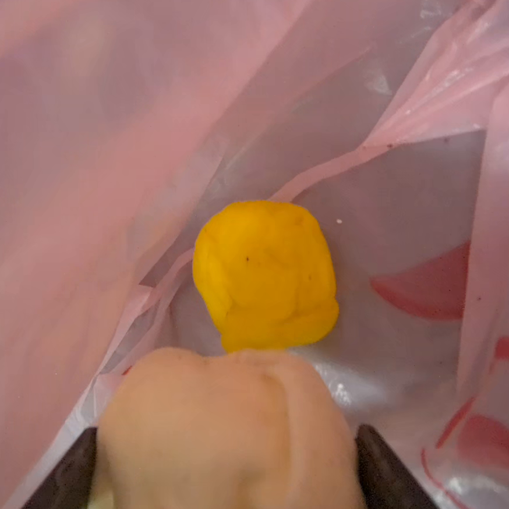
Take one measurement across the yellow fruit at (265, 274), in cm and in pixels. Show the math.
Actual size ≈ 6.0 cm
Opposite edges: (196, 287), (331, 262)
Apparent size = √((331 - 196)² + (287 - 262)²) = 137 px
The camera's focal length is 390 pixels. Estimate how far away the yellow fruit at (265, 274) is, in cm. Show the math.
Distance = focal length · actual size / apparent size = 390 · 6.0 / 137 = 17.1 cm
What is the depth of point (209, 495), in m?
0.084
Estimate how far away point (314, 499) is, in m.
0.085
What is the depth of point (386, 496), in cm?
7.6
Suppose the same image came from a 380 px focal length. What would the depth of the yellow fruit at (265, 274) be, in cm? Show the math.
Distance = focal length · actual size / apparent size = 380 · 6.0 / 137 = 16.6 cm
